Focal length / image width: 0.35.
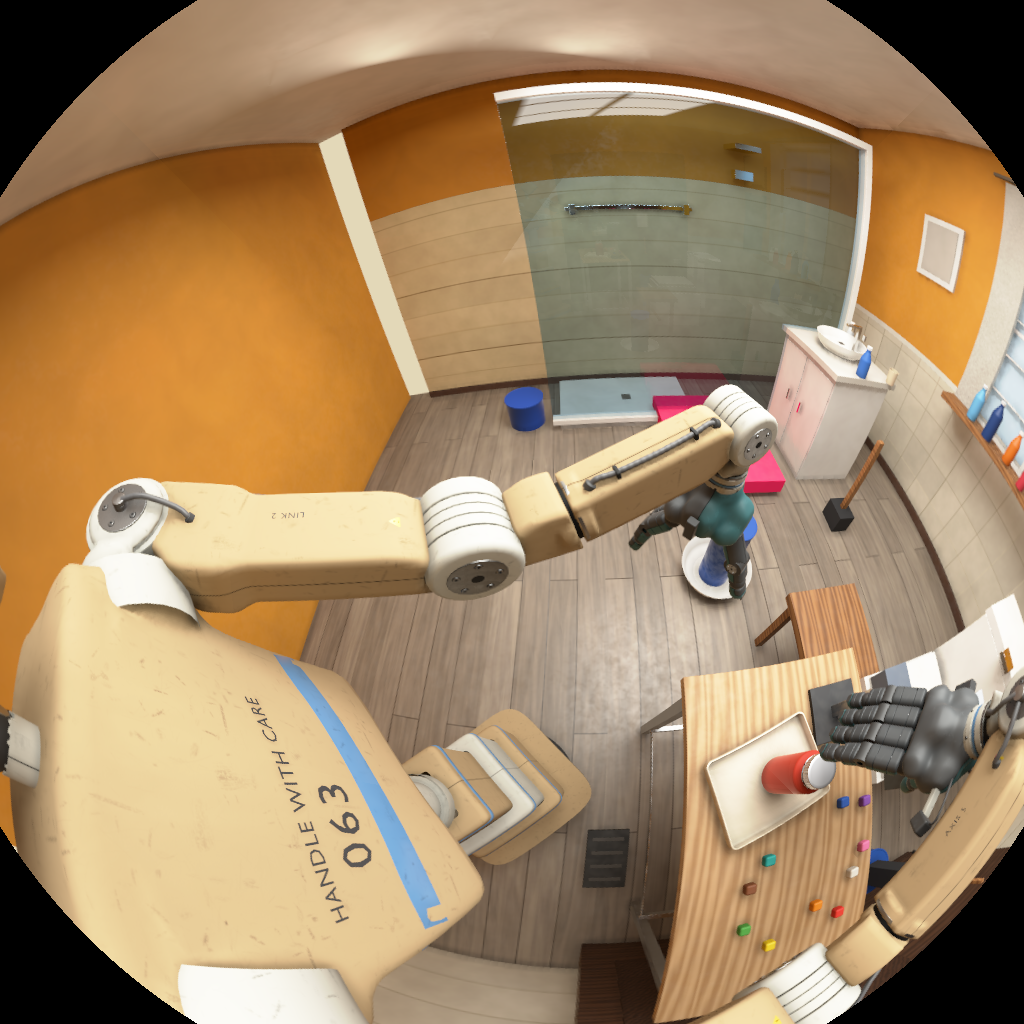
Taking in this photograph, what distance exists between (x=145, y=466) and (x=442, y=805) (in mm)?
1525

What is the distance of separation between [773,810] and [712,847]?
151 mm

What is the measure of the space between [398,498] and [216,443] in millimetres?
1572

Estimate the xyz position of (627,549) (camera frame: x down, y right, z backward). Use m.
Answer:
(0.197, 0.606, -1.830)

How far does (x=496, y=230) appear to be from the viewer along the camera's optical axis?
79.18 inches

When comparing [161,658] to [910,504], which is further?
[910,504]

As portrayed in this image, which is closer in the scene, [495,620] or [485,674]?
[485,674]

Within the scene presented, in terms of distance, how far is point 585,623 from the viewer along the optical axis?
5.308ft

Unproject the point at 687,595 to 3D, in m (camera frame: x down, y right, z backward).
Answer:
(0.407, 0.856, -1.595)

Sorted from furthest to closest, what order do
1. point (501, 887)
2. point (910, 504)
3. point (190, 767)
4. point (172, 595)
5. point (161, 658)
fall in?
point (910, 504), point (501, 887), point (172, 595), point (161, 658), point (190, 767)

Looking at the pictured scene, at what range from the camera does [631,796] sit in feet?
3.525

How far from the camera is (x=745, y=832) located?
1.360 ft

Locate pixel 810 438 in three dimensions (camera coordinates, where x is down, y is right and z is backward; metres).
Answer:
(-0.447, 1.816, -1.648)

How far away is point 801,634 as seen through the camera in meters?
0.939

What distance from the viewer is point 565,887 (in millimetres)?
855

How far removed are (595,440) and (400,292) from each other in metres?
1.922

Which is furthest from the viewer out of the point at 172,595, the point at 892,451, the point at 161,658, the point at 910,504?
the point at 892,451

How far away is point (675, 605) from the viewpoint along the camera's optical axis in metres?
1.577

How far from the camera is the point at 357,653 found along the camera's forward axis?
5.571 ft

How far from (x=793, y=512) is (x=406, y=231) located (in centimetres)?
323.5

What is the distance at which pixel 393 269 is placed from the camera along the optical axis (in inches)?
89.03

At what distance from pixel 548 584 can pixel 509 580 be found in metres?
1.472

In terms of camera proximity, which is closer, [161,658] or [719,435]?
[161,658]
